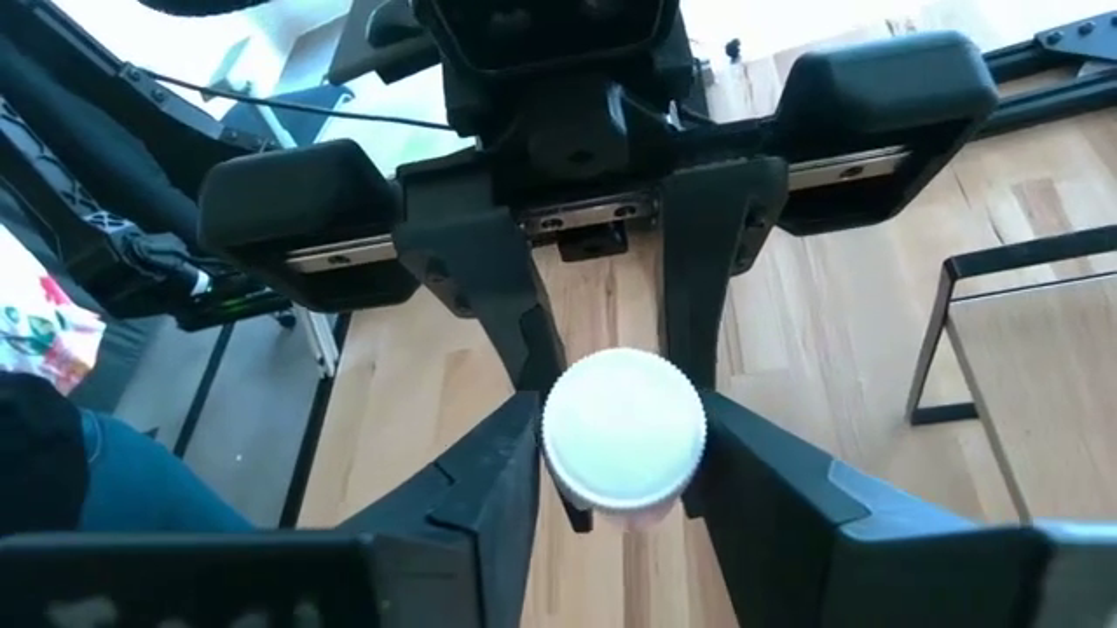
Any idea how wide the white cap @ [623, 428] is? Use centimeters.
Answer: 2.6 centimeters.
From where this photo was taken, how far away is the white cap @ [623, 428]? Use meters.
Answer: 0.088 meters.
